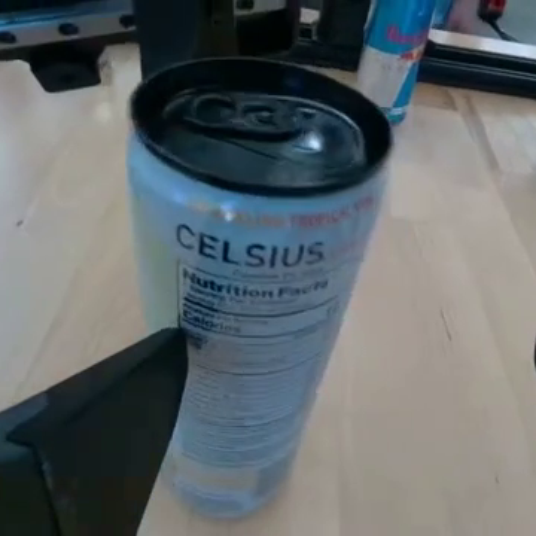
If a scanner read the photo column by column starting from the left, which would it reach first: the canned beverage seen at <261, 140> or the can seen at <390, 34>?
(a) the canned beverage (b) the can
(a) the canned beverage
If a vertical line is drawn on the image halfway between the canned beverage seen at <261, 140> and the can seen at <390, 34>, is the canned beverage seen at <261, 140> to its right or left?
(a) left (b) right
(a) left
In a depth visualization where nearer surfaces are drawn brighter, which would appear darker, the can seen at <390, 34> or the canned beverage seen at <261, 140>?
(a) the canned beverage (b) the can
(b) the can
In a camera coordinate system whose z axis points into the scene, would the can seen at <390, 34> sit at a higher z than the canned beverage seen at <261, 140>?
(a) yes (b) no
(a) yes
